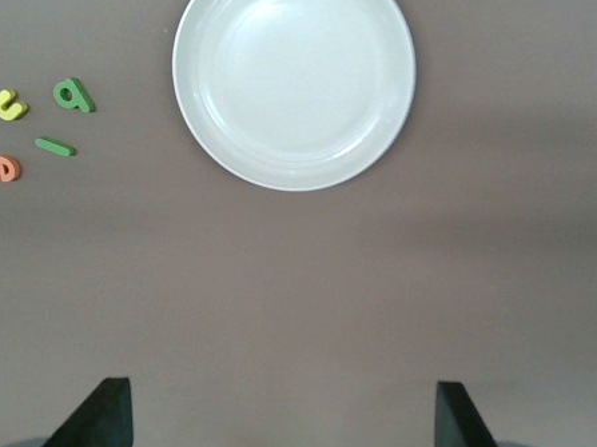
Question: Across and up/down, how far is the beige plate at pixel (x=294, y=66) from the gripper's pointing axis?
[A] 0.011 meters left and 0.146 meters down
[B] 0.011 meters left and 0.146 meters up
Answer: B

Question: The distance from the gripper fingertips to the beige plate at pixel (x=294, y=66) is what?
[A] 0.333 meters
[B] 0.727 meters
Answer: A

